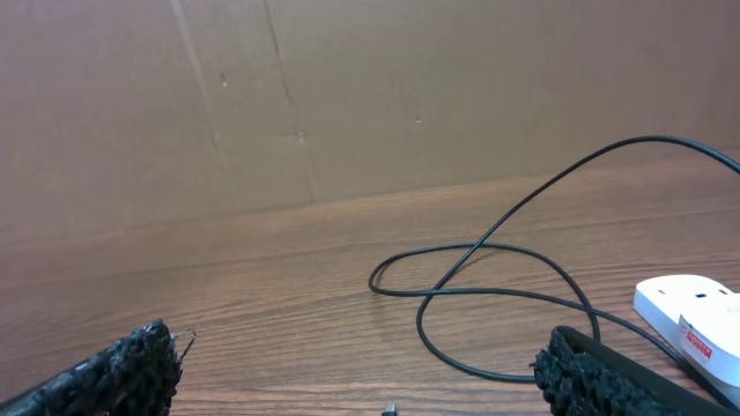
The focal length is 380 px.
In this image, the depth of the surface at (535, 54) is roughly 54cm.
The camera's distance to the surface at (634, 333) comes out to 30cm.
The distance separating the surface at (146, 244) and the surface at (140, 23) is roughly 35cm.
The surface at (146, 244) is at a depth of 64cm.
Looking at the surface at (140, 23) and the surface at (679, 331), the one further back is the surface at (140, 23).
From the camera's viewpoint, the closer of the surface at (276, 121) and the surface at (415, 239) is the surface at (415, 239).
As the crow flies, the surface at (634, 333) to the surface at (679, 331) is 4cm.
